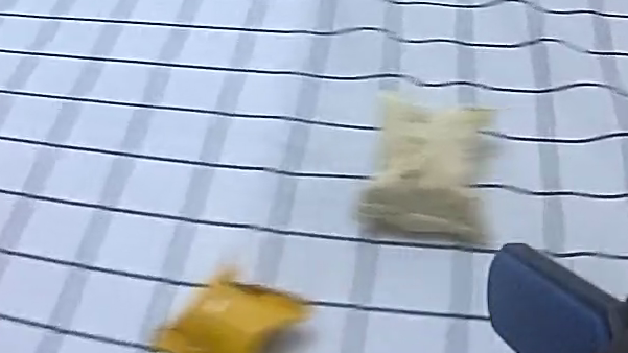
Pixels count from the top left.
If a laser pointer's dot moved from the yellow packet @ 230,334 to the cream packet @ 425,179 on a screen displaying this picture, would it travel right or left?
right
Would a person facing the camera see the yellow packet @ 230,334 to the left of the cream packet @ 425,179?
no
